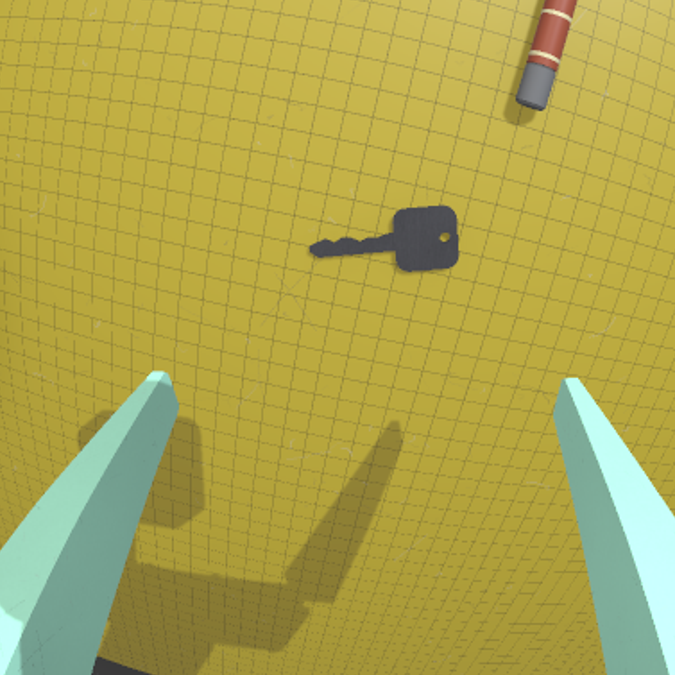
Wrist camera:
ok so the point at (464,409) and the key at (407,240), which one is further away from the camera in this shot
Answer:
The point at (464,409).
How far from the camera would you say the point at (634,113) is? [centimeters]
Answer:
15.7cm.
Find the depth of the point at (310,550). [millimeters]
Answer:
253mm.
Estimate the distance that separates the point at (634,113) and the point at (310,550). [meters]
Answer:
0.248m.
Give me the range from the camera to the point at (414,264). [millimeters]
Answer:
185mm.
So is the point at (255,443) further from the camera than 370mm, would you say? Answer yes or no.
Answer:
No.
